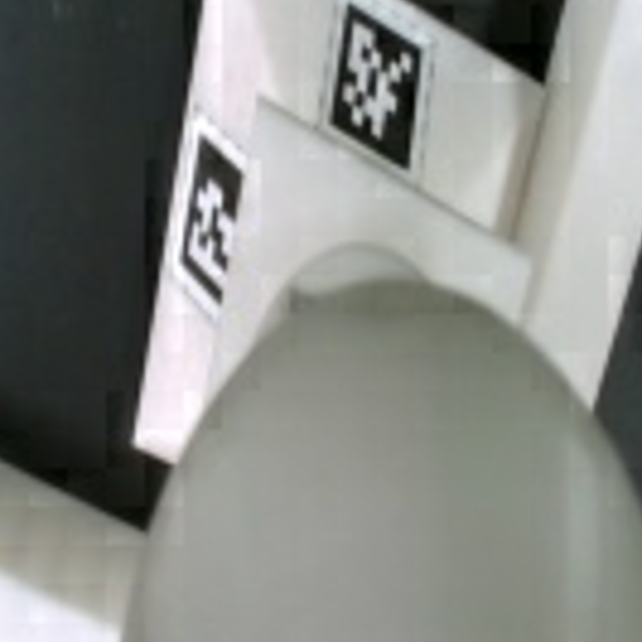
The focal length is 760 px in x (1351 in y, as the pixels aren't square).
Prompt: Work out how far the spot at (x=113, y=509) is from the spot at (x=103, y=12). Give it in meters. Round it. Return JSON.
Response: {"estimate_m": 0.08}

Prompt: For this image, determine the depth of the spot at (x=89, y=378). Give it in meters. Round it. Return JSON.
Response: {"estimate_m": 0.21}

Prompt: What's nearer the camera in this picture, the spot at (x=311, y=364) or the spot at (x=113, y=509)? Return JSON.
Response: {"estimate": "spot at (x=311, y=364)"}

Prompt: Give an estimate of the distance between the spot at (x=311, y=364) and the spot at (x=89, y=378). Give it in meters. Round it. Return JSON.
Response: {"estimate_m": 0.15}

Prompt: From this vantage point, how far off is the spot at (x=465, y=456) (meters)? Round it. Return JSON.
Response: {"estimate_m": 0.07}

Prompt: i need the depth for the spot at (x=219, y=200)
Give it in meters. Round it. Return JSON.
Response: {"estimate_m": 0.19}

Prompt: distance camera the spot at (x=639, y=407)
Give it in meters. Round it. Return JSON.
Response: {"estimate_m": 0.22}

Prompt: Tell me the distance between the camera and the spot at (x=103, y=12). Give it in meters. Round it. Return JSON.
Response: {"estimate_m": 0.19}

